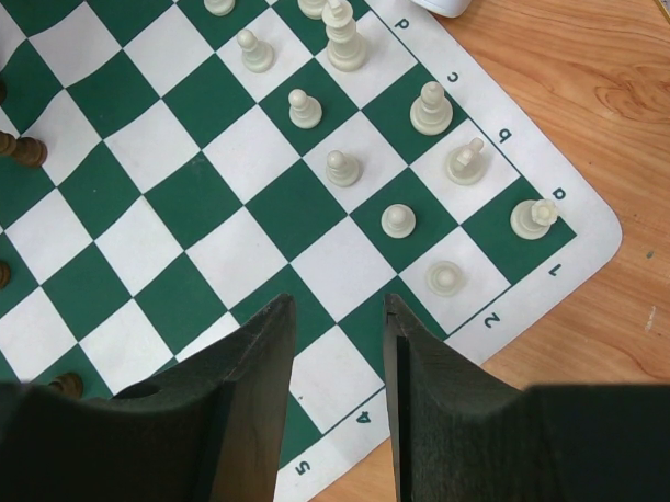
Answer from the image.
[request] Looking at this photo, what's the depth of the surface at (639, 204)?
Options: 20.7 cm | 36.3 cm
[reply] 20.7 cm
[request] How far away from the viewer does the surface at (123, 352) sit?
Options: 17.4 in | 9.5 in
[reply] 9.5 in
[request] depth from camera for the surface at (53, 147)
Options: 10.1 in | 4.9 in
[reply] 10.1 in
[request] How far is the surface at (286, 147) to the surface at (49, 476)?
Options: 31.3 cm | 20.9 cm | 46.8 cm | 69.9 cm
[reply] 20.9 cm
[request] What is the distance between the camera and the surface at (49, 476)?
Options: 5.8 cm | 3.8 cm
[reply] 3.8 cm
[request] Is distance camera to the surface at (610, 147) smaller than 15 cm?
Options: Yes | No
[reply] No
